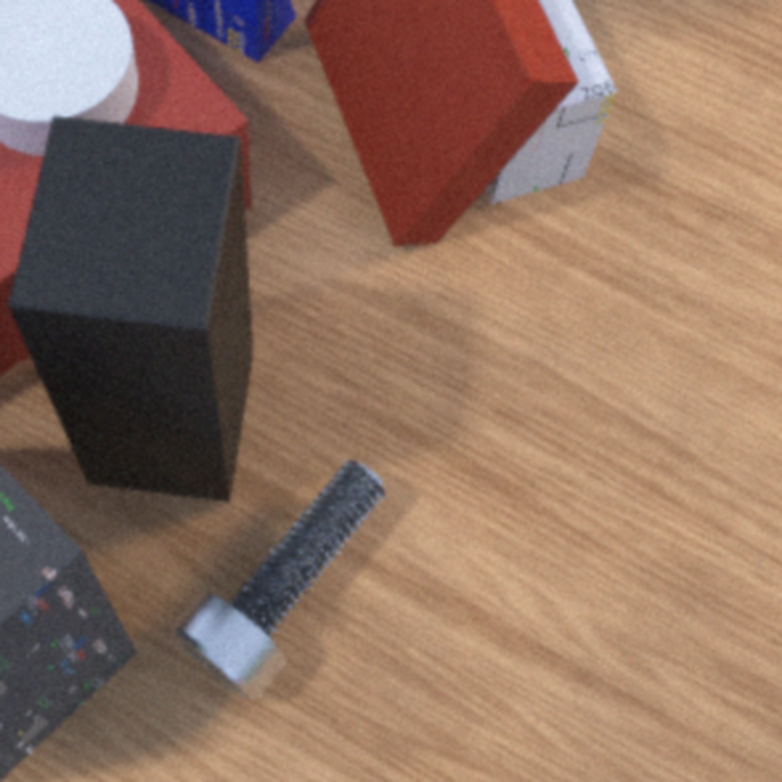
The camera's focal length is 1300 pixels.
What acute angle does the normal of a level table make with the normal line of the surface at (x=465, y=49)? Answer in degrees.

65°

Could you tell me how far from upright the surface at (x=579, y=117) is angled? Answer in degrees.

0°

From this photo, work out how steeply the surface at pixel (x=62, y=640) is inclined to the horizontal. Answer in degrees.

90°

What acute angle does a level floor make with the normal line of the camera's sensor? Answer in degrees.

67°

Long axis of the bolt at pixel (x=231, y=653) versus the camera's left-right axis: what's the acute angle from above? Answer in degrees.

53°

